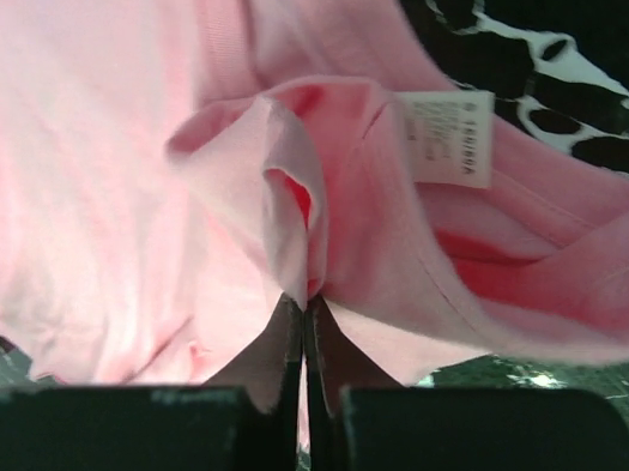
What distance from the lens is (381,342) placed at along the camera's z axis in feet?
0.578

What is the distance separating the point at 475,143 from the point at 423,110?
0.059ft

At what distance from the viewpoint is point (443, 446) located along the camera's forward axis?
3.2cm

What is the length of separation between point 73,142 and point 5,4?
0.068 m

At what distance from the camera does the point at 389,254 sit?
0.475 ft

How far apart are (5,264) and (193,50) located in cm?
34.7

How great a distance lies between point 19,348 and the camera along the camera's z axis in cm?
58.6

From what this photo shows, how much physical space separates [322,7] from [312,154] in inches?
1.73

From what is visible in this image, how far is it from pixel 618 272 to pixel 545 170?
3.7 centimetres

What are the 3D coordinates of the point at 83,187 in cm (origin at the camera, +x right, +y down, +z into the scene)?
(-13.6, -2.8, 27.2)

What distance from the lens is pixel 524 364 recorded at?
190 mm

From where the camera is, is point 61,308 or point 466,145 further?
point 61,308

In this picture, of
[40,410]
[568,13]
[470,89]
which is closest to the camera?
[40,410]

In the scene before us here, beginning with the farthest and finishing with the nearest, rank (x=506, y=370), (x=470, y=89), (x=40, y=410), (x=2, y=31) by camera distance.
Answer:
1. (x=2, y=31)
2. (x=506, y=370)
3. (x=470, y=89)
4. (x=40, y=410)

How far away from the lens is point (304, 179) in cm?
13.5

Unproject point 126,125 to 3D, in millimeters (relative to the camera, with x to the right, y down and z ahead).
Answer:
(-89, -52, 220)

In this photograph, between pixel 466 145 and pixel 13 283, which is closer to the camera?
pixel 466 145

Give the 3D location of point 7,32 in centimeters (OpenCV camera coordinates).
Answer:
(-14.7, -9.7, 22.2)

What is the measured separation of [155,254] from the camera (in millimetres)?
277

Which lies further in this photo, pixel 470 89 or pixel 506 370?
pixel 506 370

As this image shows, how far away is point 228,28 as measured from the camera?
15.9 cm

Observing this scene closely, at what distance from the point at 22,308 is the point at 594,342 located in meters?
0.507

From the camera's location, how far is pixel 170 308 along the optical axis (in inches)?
11.92
